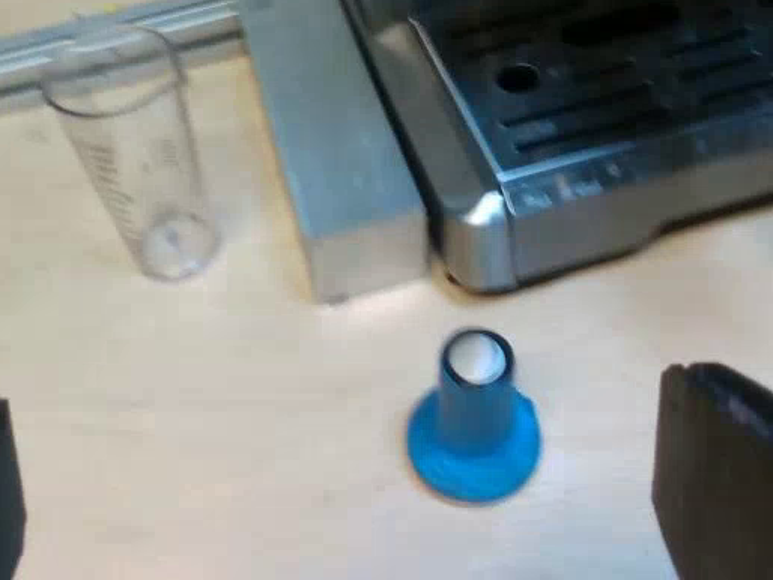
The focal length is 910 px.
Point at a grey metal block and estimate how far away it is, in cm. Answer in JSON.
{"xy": [330, 129], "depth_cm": 40.2}
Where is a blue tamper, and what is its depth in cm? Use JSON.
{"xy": [472, 418], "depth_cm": 30.9}
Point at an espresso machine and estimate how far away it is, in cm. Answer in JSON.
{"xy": [600, 114], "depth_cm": 37.9}
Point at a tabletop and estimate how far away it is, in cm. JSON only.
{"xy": [164, 415], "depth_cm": 37.8}
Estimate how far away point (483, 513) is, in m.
0.336
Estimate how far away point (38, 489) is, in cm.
36.4
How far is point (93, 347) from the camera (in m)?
0.404
